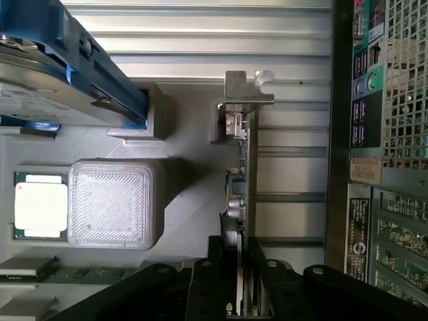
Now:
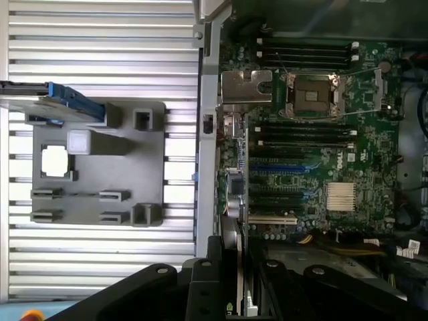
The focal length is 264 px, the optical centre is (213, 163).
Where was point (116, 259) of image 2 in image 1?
out of view
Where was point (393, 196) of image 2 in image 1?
out of view
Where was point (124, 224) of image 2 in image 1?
out of view
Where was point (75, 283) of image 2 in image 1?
out of view
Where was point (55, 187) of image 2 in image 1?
[44, 257]
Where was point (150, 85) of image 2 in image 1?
[231, 55]
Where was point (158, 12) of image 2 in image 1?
out of view
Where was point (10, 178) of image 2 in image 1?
out of view
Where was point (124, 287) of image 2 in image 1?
on the gripper
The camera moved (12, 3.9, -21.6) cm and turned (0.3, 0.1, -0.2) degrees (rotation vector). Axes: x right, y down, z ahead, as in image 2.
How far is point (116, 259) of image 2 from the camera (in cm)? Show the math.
Same point in image 1: out of view, so can't triangulate
Depth ≈ 44.0 cm
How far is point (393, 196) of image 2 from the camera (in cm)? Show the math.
Same point in image 1: out of view, so can't triangulate
Depth ≈ 41.6 cm
